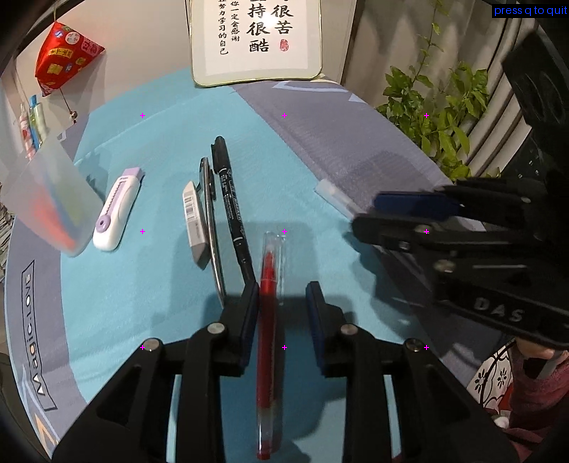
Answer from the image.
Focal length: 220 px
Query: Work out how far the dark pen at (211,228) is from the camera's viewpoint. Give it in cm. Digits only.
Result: 13.8
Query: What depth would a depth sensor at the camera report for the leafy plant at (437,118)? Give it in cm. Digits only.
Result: 41.0
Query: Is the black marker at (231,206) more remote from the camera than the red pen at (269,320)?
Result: Yes
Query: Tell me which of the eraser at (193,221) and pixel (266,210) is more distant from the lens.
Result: pixel (266,210)
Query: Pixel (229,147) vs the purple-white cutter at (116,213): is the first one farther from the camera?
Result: Yes
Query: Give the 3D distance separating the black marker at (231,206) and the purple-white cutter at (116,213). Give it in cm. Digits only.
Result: 9.5
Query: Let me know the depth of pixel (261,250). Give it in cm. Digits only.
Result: 14.0
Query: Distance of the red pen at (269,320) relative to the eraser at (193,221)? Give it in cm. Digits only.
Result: 7.7
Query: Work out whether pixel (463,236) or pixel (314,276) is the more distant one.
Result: pixel (314,276)
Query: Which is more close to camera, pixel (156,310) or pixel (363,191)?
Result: pixel (156,310)
